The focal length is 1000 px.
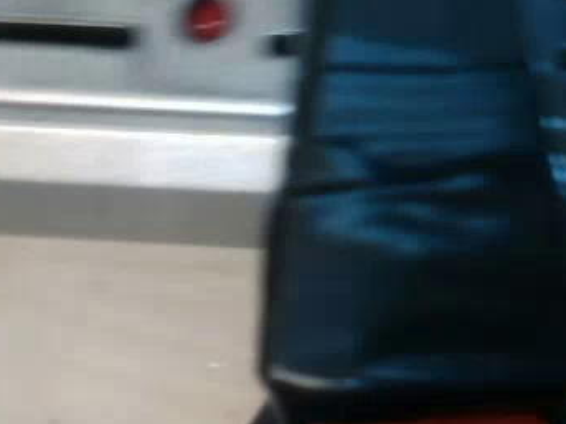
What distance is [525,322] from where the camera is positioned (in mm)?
90

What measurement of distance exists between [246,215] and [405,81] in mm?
121

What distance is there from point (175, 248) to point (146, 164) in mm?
53

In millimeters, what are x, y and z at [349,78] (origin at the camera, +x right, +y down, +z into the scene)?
(6, -13, 99)

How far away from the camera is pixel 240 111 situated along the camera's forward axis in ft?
0.663

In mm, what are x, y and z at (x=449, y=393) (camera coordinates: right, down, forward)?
(15, 16, 89)

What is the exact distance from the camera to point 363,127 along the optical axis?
9.7 centimetres

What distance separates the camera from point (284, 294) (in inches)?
3.67

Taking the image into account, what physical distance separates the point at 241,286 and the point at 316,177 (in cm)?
15.8

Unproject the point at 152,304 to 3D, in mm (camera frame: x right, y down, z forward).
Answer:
(-32, 23, 254)

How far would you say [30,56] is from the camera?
211mm

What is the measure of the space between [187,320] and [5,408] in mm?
48

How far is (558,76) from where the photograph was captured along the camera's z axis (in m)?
0.192

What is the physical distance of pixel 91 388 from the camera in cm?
25.2

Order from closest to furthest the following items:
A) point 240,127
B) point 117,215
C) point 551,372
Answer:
point 551,372 < point 240,127 < point 117,215

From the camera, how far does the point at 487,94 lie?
0.098 meters

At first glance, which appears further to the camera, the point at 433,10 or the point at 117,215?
the point at 117,215

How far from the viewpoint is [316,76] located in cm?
9.9

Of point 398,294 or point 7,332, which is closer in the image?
point 398,294

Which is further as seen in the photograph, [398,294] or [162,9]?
[162,9]

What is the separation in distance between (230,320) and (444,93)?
0.524ft

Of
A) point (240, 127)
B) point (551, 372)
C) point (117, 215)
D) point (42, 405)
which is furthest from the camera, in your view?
point (42, 405)
